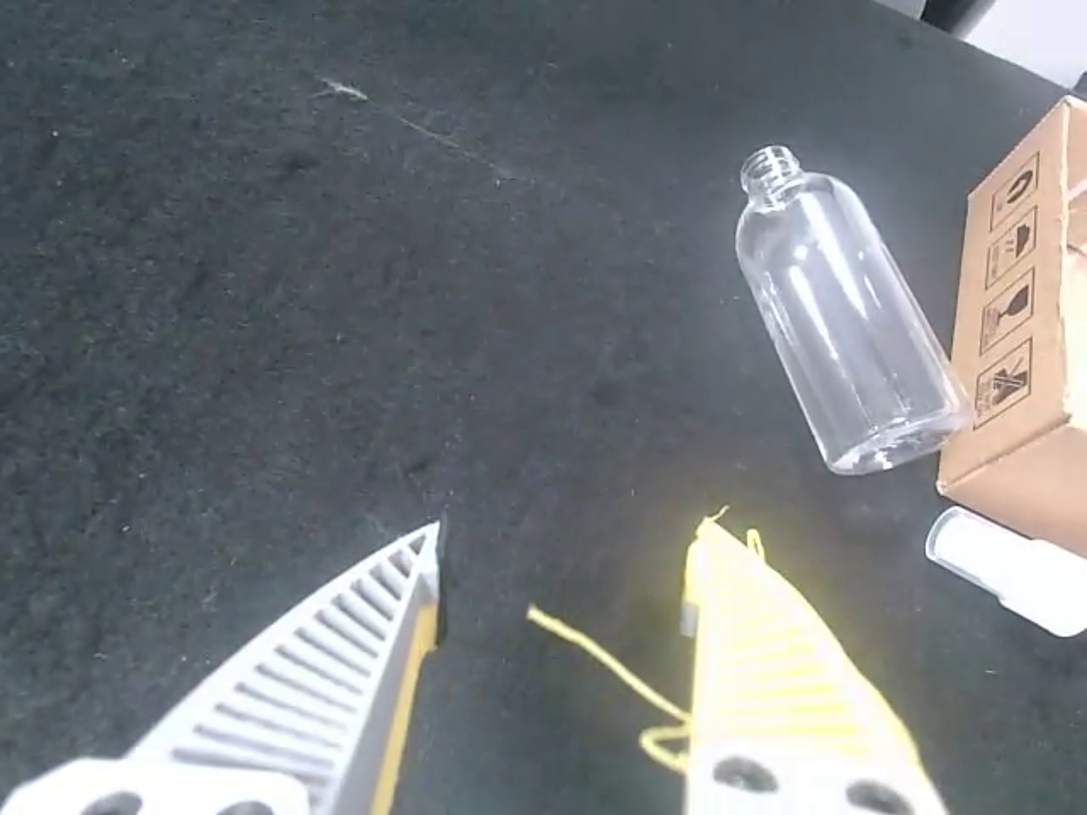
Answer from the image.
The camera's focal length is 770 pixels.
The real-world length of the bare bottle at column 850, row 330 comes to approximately 0.107 meters.
